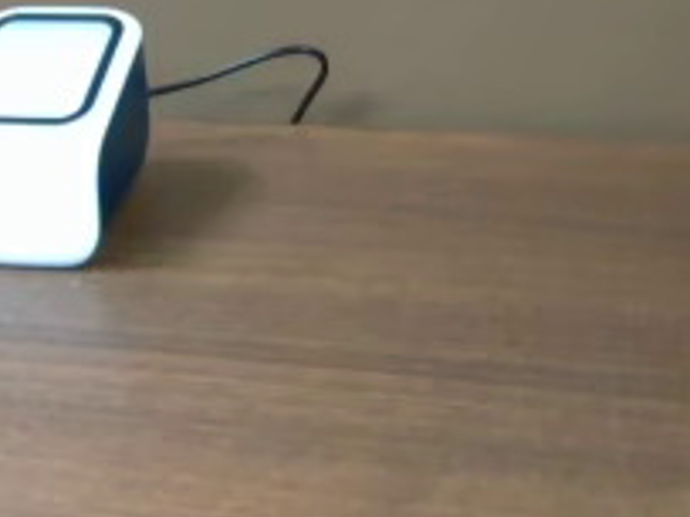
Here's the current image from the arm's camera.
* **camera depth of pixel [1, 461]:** 401 mm
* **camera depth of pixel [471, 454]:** 395 mm
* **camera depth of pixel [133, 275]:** 507 mm
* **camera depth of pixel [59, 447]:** 406 mm
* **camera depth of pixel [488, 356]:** 447 mm
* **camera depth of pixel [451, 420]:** 412 mm
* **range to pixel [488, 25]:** 617 mm
